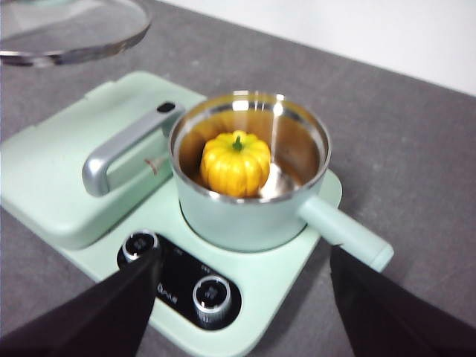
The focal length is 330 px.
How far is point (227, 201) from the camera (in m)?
0.276
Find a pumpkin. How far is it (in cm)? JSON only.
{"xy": [234, 163], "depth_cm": 35.2}
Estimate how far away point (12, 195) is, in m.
0.342
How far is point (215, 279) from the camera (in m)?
0.298
